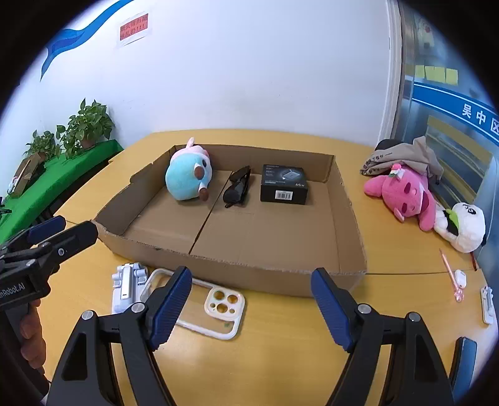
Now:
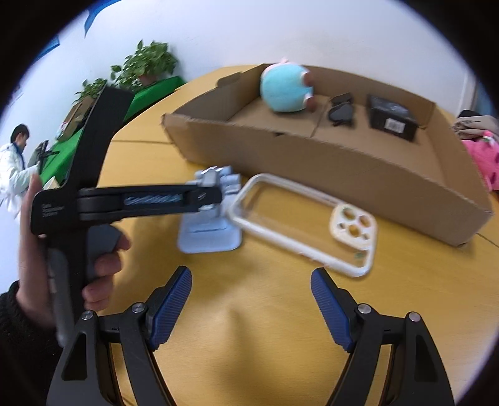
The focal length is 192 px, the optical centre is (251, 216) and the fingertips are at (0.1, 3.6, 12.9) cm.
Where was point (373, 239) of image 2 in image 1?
[239, 311]
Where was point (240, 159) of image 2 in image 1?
[145, 257]
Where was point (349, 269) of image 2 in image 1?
[218, 335]
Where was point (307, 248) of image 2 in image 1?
[186, 323]
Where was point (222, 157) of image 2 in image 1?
[134, 255]
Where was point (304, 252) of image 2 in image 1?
[185, 326]
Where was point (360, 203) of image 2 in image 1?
[233, 284]
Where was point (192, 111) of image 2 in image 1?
[111, 211]
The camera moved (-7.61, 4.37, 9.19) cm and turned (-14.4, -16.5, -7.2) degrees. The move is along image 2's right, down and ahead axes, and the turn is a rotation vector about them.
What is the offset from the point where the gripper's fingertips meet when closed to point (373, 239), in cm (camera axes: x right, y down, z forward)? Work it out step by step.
In image 1: (239, 311)
Lens distortion: too large to triangulate
Estimated depth ≈ 15.7 cm
Right of the camera ≈ 11.8 cm
Down from the camera ≈ 2.2 cm
Offset = (right, down, depth) - fingertips = (11.8, 2.2, 15.7) - (0.1, 3.6, 12.9) = (11.7, -1.4, 2.8) cm
Between the fingers? no
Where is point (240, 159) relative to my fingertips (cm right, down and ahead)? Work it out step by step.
In image 1: (145, 257)
Lens distortion: too large to triangulate
Estimated depth ≈ 21.6 cm
Right of the camera ≈ -1.2 cm
Down from the camera ≈ -6.6 cm
Offset = (right, down, depth) - fingertips = (-1.2, -6.6, 21.6) - (0.1, 3.6, 12.9) = (-1.3, -10.2, 8.7) cm
Between the fingers? no
